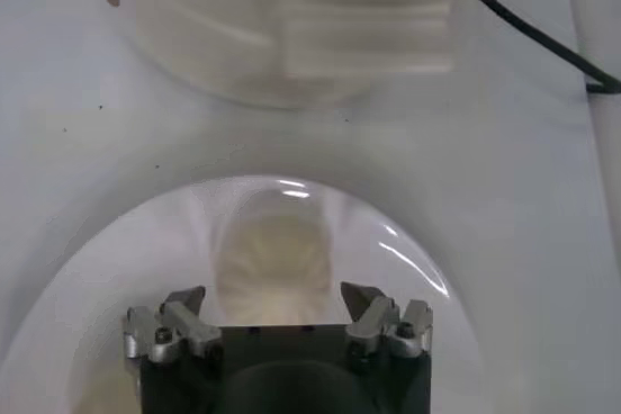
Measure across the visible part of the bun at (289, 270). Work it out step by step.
True span ~ 8.3 cm
Opposite edges: (216, 270), (330, 270)
Span in the image = 330 - 216 = 114 px
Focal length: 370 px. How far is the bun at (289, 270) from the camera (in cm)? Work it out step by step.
Depth = focal length * true span / span in the image = 370 * 8.3 / 114 = 26.9 cm
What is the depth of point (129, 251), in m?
0.25
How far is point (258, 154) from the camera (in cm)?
29.1
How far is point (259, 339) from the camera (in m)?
0.16
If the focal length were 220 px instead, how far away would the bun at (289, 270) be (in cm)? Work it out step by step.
Depth = focal length * true span / span in the image = 220 * 8.3 / 114 = 16.0 cm
